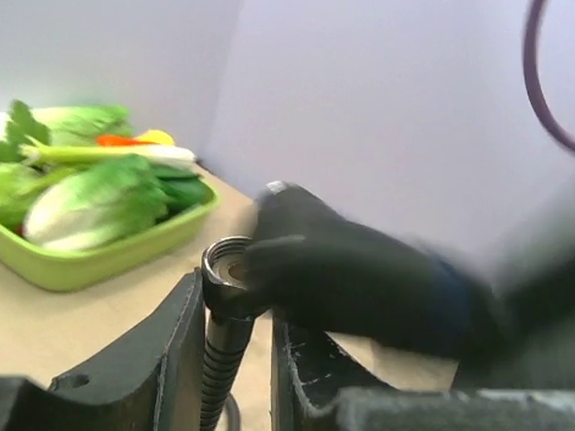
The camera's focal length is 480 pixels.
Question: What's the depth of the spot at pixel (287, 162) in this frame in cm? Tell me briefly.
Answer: About 101.1cm.

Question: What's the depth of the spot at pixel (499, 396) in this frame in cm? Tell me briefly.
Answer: About 3.4cm.

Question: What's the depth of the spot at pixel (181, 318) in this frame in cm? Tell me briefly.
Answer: About 10.6cm.

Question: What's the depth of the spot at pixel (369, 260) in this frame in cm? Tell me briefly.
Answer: About 11.6cm.

